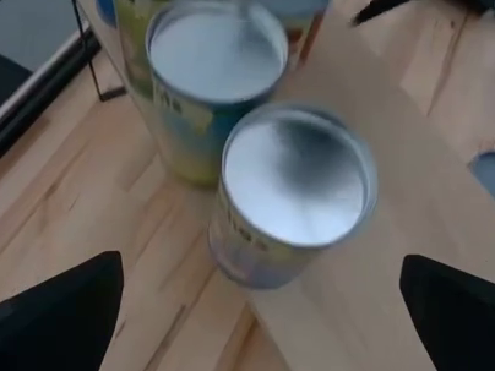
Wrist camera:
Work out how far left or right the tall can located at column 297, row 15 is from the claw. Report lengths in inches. 1.1 inches right
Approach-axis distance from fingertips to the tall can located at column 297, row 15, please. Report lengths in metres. About 0.185 metres
